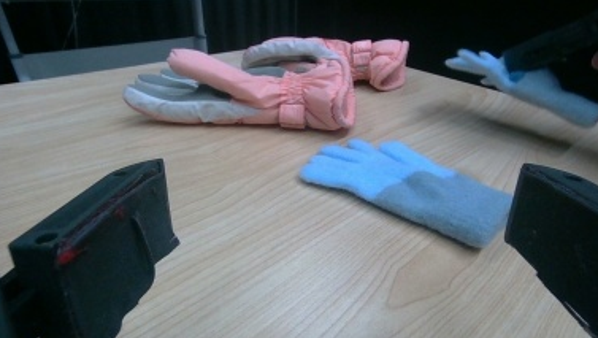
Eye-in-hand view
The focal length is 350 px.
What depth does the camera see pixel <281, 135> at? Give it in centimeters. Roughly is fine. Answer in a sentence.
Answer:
Along the camera's viewing axis, pixel <281, 135> is 30 centimeters out.
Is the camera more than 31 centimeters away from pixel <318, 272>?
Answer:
No.
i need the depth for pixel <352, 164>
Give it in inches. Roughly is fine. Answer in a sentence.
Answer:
From the lens, pixel <352, 164> is about 10 inches away.
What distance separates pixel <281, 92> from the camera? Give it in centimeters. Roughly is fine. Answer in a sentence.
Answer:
Seen from the camera, pixel <281, 92> lies at a depth of 30 centimeters.
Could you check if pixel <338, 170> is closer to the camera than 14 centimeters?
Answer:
No.
